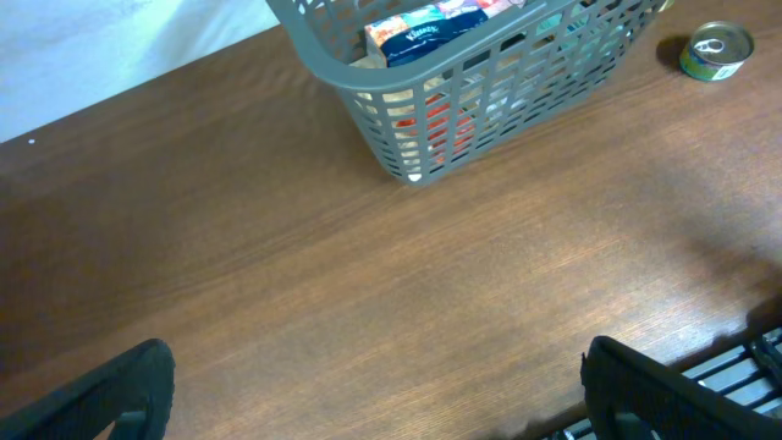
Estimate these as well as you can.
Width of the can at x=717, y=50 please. 73 mm
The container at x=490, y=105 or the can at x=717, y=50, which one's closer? the container
